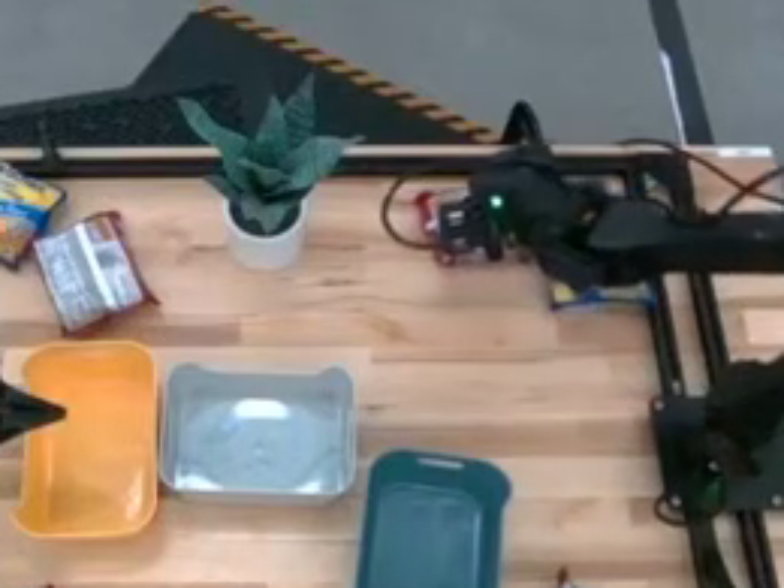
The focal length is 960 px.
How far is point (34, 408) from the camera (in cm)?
88.9
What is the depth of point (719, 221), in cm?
77.9
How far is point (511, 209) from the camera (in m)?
0.899
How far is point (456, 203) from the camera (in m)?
1.013
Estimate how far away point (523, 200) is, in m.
0.890
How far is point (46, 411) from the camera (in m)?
0.884
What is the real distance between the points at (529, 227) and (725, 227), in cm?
18.2
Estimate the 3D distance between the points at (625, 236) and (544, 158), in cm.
17.2
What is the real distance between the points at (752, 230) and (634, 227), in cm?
10.8
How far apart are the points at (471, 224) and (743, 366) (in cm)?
29.5
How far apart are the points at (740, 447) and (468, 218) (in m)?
0.343
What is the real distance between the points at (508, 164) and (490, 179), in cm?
2.2
